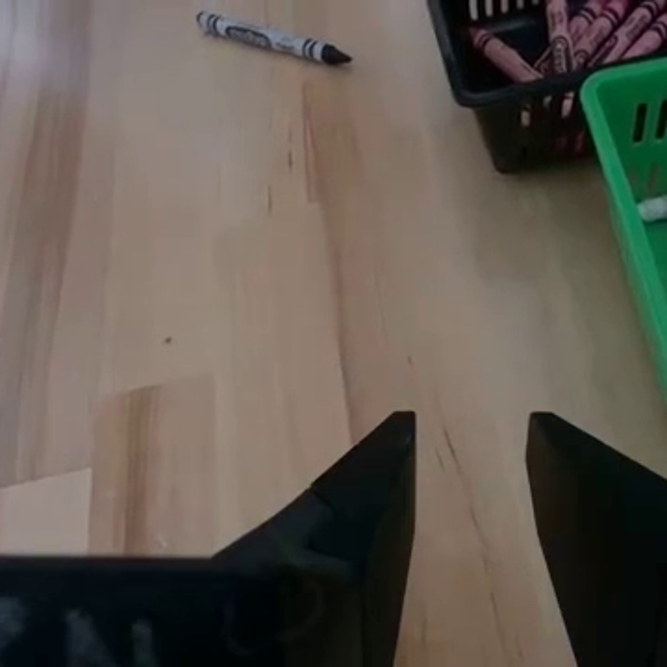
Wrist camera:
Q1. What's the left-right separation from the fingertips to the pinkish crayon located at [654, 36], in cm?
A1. Right: 8.4 centimetres.

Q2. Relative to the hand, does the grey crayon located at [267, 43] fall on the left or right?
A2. Left.

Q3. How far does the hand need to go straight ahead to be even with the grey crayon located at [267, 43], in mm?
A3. About 224 millimetres.

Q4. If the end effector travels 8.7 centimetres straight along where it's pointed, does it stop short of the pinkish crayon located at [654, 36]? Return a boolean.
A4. True

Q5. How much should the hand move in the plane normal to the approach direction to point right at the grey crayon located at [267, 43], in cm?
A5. Left: 8.6 centimetres / up: 9.1 centimetres.

